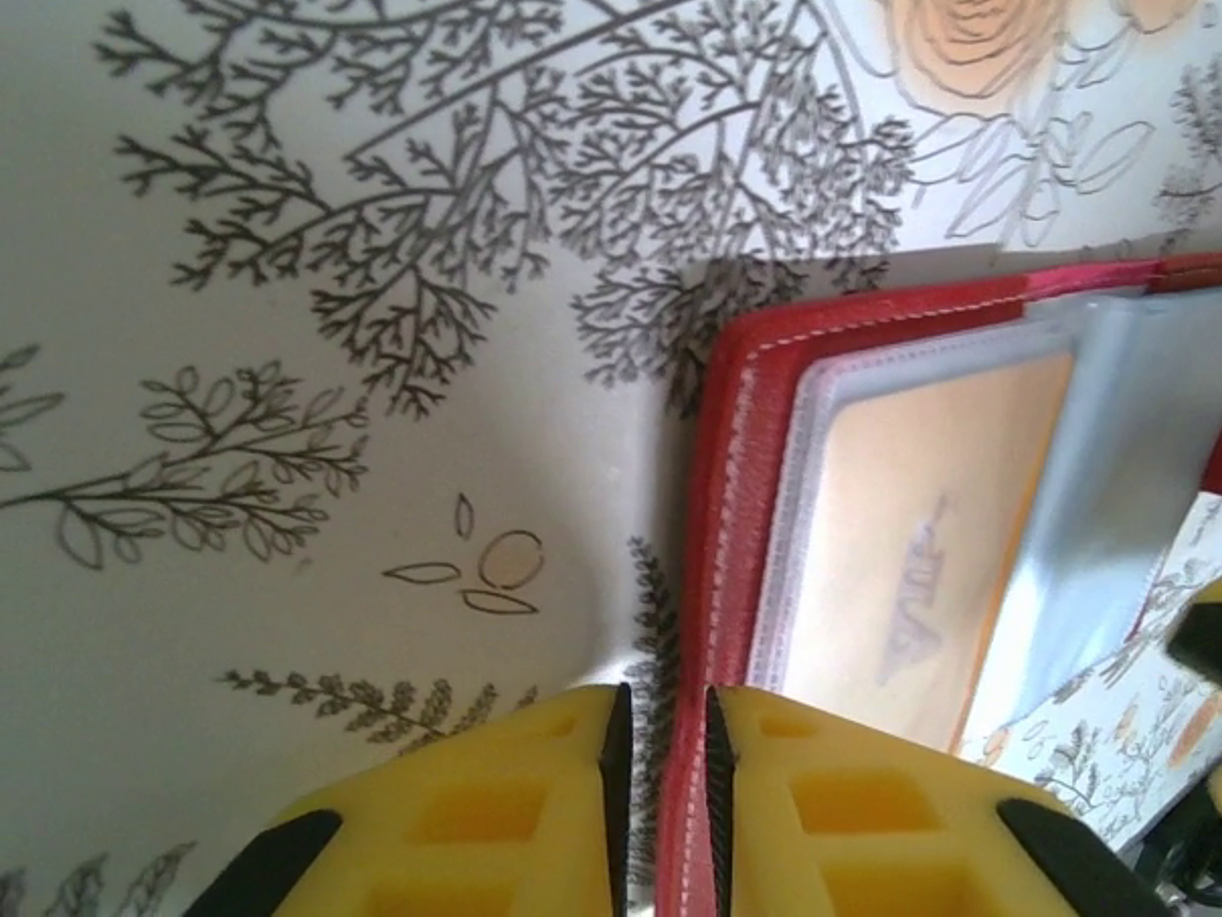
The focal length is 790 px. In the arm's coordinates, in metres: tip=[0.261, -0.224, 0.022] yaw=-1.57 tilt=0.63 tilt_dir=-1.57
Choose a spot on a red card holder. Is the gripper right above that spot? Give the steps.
Red card holder: pixel (761, 355)
Spot straight below the gripper: (622, 673)
Offset right in the picture: about 0.014 m
Offset up in the picture: about 0.042 m
Picture right, in the arm's axes = (cos(yaw), sin(yaw)) = (cos(-1.57), sin(-1.57)) = (0.001, -1.000)
Picture up, in the arm's axes = (-sin(yaw), cos(yaw)) = (1.000, 0.001)
Move = offset right * picture right + offset up * picture up = 0.014 * (0.001, -1.000) + 0.042 * (1.000, 0.001) = (0.042, -0.014) m
Goal = tip + move = (0.261, -0.224) + (0.042, -0.014) = (0.303, -0.238) m
Distance to move = sqrt(0.042^2 + (-0.014)^2) = 0.044 m
Lined up (within 0.02 m)? 0.044 >= 0.02, so no
